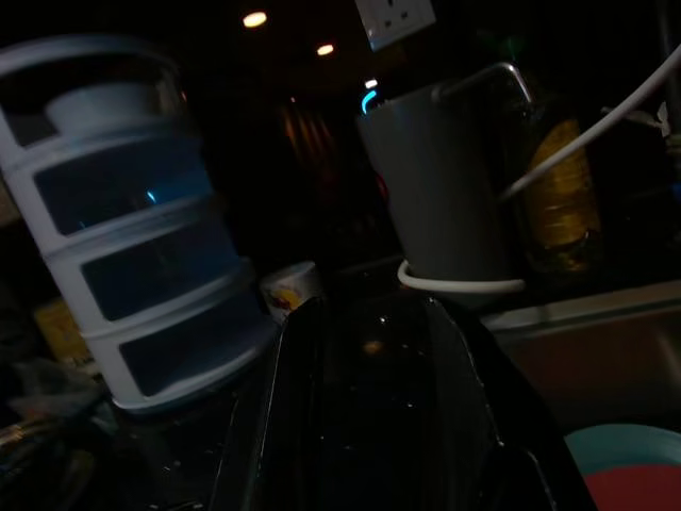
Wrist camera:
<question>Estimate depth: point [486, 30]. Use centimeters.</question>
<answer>Its depth is about 46.2 centimeters.</answer>
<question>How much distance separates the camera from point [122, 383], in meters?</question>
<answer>Maybe 0.491 meters.</answer>
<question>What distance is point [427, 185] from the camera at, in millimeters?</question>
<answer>Depth: 438 millimeters.</answer>
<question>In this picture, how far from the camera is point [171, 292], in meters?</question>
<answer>About 0.525 meters.</answer>
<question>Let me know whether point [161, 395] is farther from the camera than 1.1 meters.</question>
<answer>no</answer>
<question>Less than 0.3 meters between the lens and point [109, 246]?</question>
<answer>no</answer>
